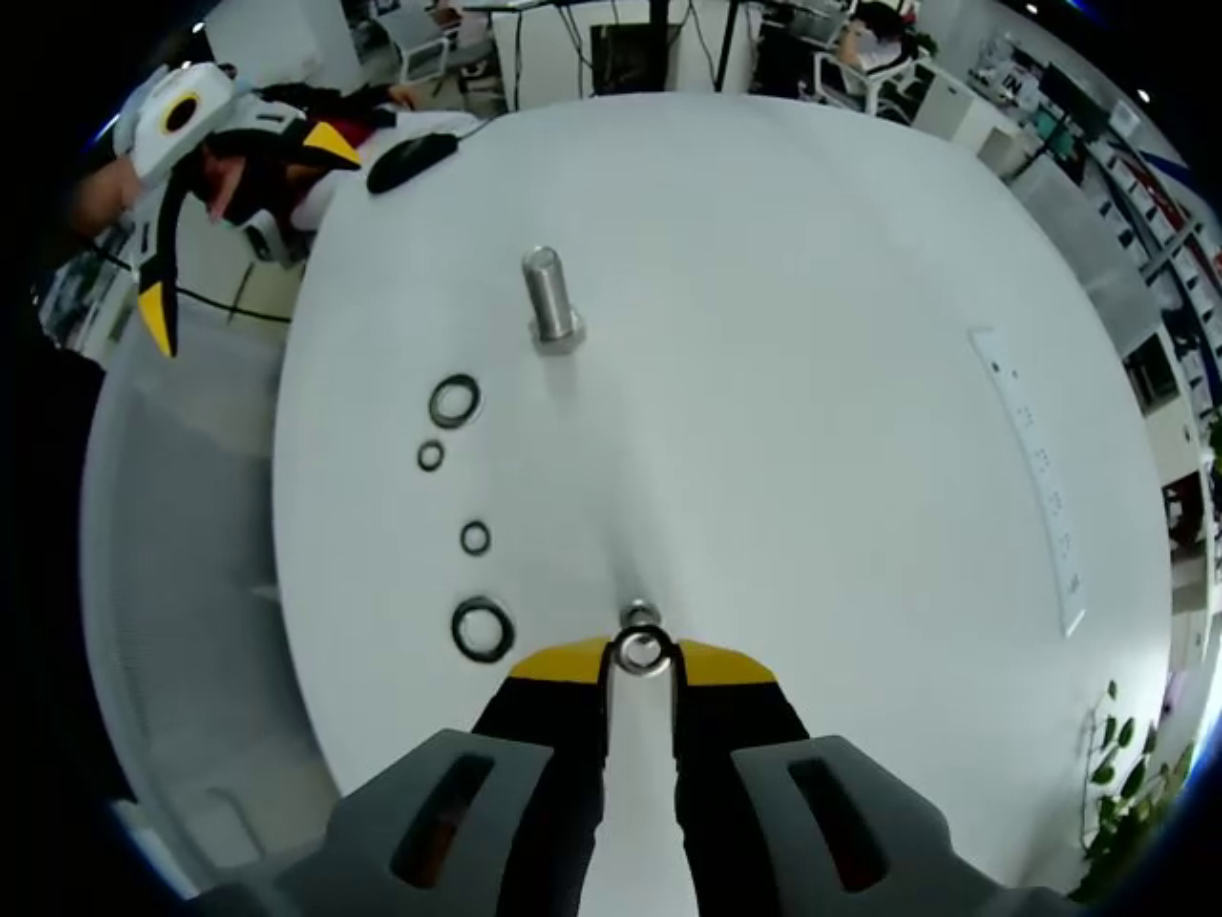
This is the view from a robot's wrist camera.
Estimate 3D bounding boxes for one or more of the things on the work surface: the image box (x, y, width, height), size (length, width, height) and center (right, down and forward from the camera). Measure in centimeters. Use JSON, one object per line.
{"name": "silver metal bolt", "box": [521, 246, 63, 107], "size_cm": [2.3, 2.1, 6.6], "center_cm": [-3.1, -7.9, 20.3]}

